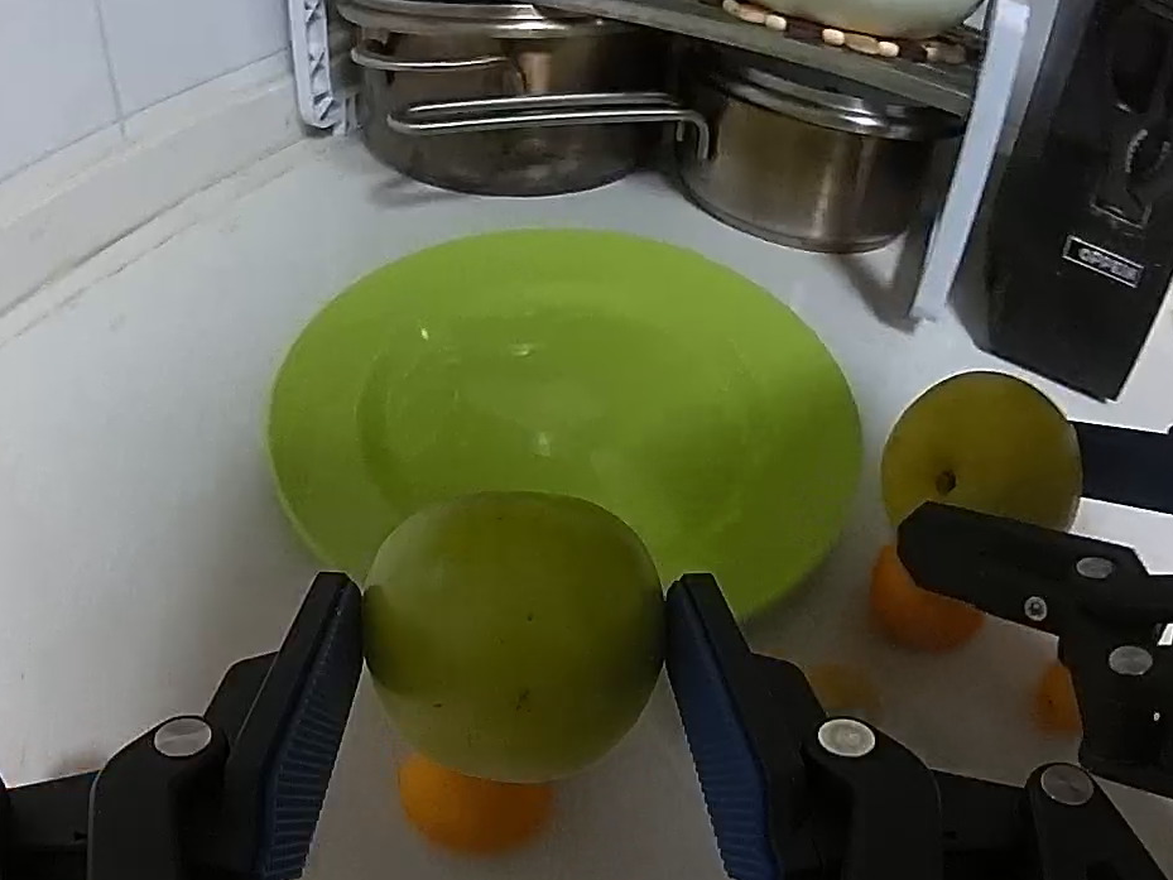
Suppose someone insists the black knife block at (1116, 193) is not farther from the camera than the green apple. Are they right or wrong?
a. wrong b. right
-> a
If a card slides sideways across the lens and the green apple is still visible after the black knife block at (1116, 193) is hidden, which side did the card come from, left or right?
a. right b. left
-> a
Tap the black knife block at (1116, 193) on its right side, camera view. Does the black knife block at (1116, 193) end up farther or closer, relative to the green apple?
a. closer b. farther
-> a
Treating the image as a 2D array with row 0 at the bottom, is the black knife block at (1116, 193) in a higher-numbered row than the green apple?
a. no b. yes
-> b
